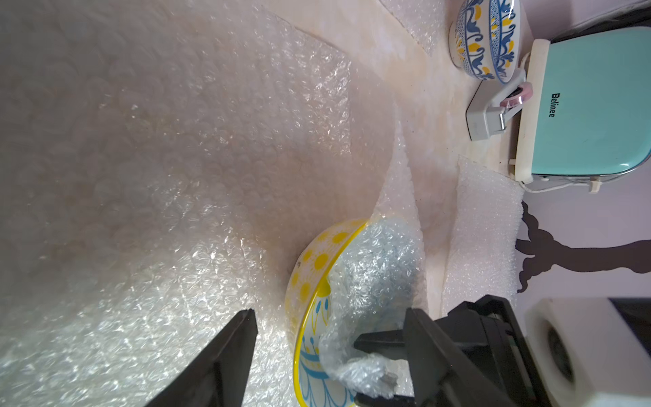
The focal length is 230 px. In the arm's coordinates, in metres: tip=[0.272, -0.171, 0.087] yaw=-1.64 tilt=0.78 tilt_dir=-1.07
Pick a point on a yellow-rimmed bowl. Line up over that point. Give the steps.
Yellow-rimmed bowl: pixel (316, 260)
Spot straight below the gripper: (258, 272)
Error right in the image ≈ 0.019 m
Error up in the image ≈ 0.014 m
Image right, in the arm's axes = (cos(yaw), sin(yaw)) = (cos(-1.64), sin(-1.64)) = (-0.069, -0.998)
Image up, in the arm's axes = (-sin(yaw), cos(yaw)) = (0.998, -0.069)
Move = error right · image right + error up · image up = 0.019 · (-0.069, -0.998) + 0.014 · (0.998, -0.069) = (0.013, -0.020) m
Goal = tip + move = (0.272, -0.171) + (0.013, -0.020) = (0.285, -0.191) m
Distance to move = √(0.013² + (-0.020)²) = 0.024 m
Lined up before the move (within 0.02 m)? 0.024 ≥ 0.02, so no
